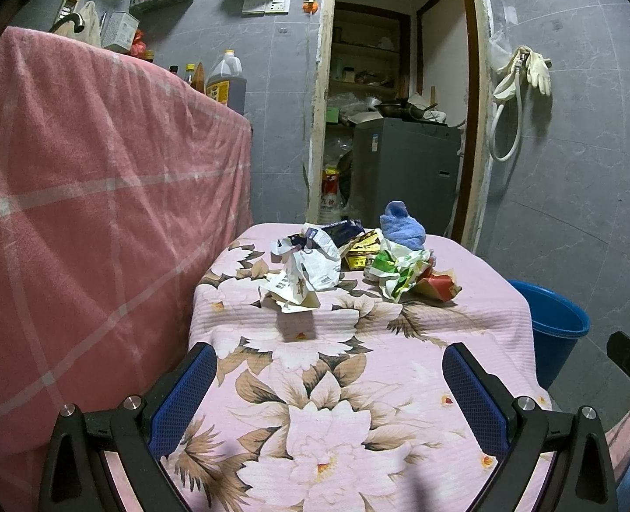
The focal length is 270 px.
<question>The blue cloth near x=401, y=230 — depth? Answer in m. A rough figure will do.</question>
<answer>0.37m</answer>
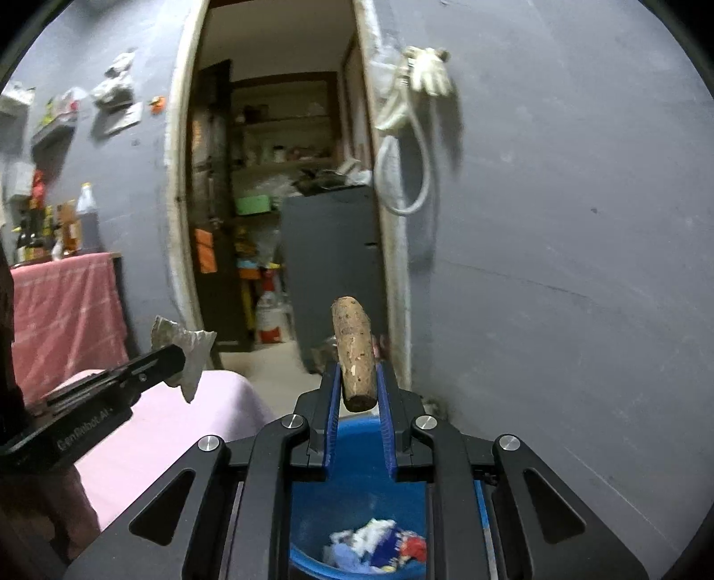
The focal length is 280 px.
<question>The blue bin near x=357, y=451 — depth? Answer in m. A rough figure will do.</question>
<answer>0.37m</answer>
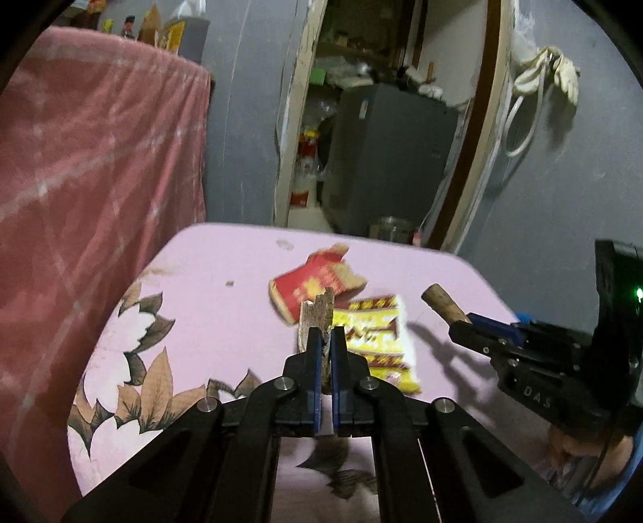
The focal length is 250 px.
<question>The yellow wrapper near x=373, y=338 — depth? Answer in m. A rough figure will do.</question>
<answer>0.17m</answer>
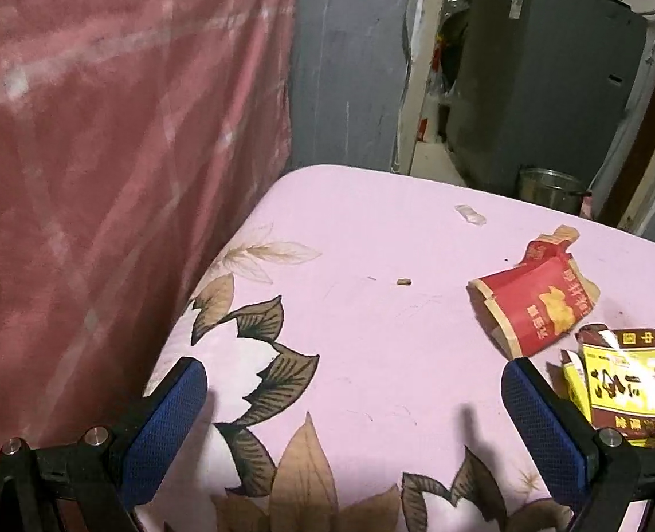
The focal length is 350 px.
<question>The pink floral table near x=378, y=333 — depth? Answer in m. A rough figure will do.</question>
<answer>0.16m</answer>
